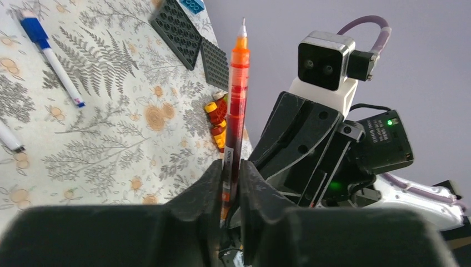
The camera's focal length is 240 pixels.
**Question:** Trimming the image from the bottom edge upward, which of the blue-capped pen at (30, 21) or the white pen at (9, 138) stays visible longer?
a: the white pen
b: the blue-capped pen
**Answer:** b

**Question:** Were the photo printed and hung upside down on a wall, which of the blue-capped pen at (30, 21) or the white pen at (9, 138) would be seen nearer the floor?
a: the white pen
b: the blue-capped pen
**Answer:** b

**Question:** Gripper shoves the white pen at (9, 138) sideways, camera view: which way does it go, left or right?
a: left
b: right
**Answer:** a

**Question:** Sliding the white pen at (9, 138) straight sideways out of the frame, which way is the longer trip, right or left?
a: right
b: left
**Answer:** a

